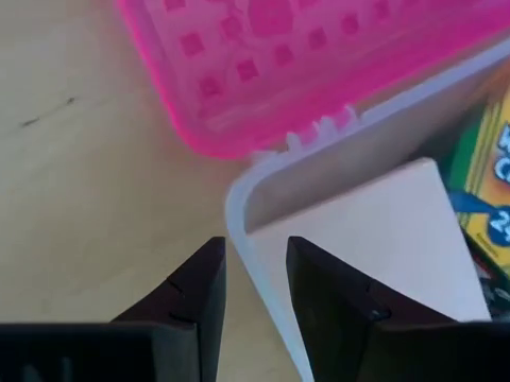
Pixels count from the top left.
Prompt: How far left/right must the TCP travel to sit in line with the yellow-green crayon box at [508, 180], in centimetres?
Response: Right 10.2 centimetres

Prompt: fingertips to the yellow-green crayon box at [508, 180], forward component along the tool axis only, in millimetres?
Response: About 31 millimetres

